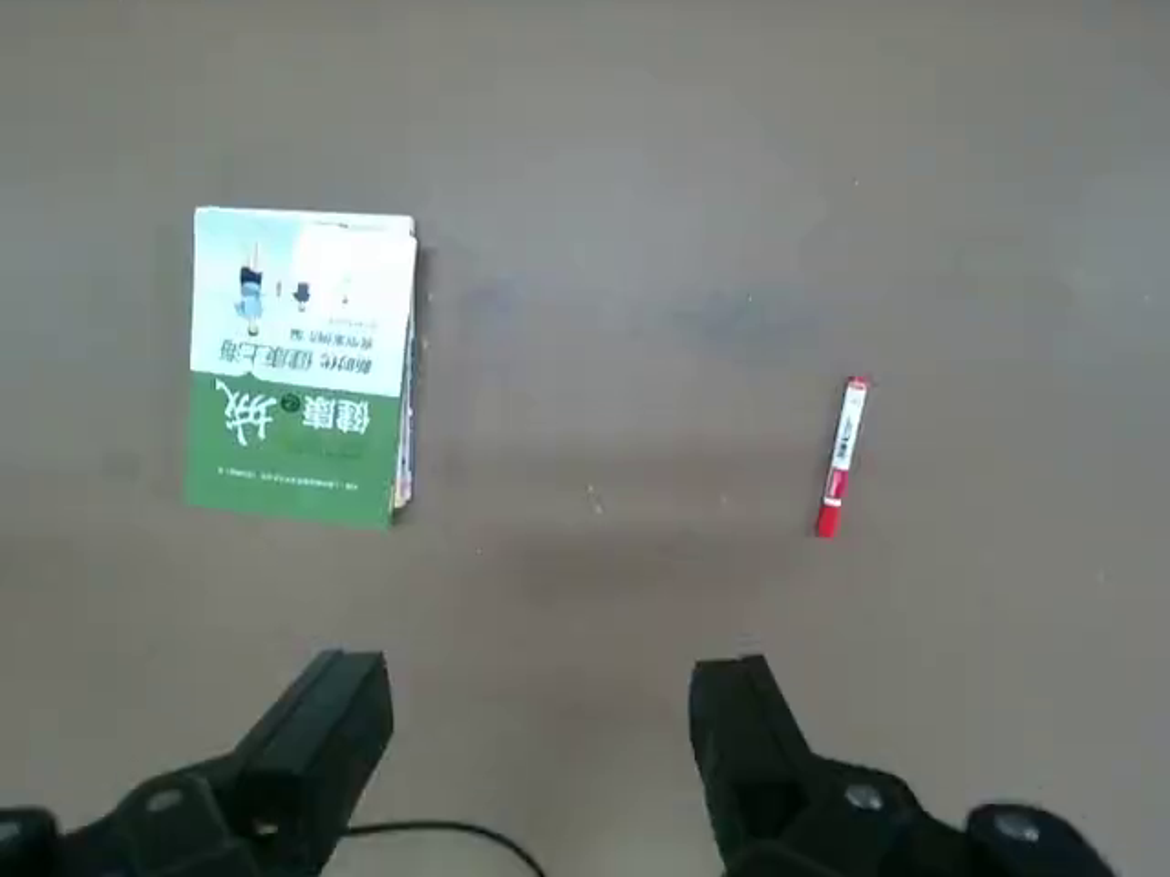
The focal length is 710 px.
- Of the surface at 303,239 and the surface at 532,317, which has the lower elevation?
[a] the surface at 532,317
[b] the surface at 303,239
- [a]
